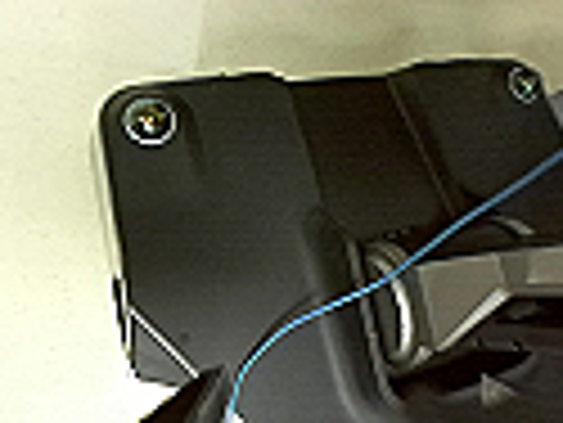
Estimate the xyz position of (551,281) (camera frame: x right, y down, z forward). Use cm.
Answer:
(16.9, 4.4, 25.3)

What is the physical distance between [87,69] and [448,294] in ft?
2.263

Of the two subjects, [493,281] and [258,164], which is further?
[258,164]

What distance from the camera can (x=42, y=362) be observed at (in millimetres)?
618

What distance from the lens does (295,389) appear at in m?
0.397

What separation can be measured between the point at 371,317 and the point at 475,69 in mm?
418

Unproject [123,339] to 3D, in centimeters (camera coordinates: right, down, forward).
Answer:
(-16.6, 13.5, 43.3)

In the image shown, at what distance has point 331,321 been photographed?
0.409 m

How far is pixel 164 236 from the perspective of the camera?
16.50 inches

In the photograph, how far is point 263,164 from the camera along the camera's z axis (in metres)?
0.462

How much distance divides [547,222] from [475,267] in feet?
1.081

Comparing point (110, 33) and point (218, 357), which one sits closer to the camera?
point (218, 357)

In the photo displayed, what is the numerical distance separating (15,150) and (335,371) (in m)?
0.605

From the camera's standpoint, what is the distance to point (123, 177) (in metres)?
0.424

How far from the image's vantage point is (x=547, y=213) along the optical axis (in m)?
0.554

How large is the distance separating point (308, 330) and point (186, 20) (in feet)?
2.138

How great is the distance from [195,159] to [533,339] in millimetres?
347

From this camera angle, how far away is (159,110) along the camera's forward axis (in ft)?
1.443

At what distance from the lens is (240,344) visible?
399mm

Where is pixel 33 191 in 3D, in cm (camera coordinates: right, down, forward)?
(-39.6, -3.2, 66.0)

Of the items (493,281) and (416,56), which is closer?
(493,281)

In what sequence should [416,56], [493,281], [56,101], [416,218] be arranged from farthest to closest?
[416,56], [56,101], [416,218], [493,281]

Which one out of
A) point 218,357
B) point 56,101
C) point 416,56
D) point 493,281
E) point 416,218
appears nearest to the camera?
point 493,281
